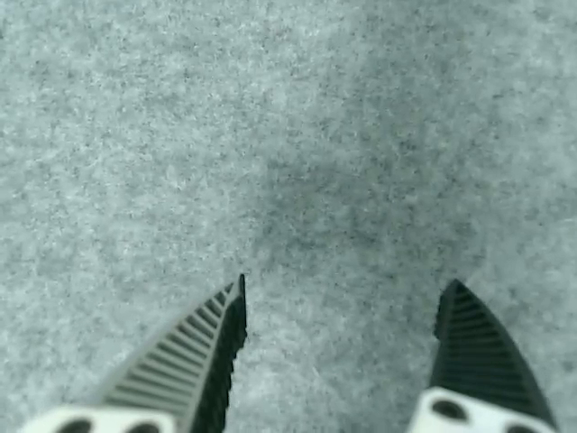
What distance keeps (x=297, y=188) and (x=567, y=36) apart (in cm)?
11.9

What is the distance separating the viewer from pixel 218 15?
0.495 ft

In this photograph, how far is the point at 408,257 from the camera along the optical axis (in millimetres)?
155

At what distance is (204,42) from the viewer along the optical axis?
0.151 meters

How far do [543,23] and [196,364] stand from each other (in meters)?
0.171

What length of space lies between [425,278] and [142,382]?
11.0 centimetres

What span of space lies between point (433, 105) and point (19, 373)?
0.612 feet

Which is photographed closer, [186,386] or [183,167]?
[186,386]

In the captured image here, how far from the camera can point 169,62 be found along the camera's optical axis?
0.495ft

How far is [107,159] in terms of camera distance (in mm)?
152

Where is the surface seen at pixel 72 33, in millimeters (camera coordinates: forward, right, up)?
(151, -79, 68)

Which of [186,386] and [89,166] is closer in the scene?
[186,386]

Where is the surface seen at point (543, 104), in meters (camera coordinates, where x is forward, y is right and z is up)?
(0.154, 0.097, 0.043)

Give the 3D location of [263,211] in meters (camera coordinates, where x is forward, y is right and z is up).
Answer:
(0.153, -0.009, 0.002)

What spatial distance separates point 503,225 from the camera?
155 millimetres

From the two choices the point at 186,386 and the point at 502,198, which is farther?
the point at 502,198

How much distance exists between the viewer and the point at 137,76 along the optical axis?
5.94 inches

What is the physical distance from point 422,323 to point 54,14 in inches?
7.08

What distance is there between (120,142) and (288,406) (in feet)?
0.387

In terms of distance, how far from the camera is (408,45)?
0.502 ft

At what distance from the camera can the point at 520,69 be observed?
0.154 meters
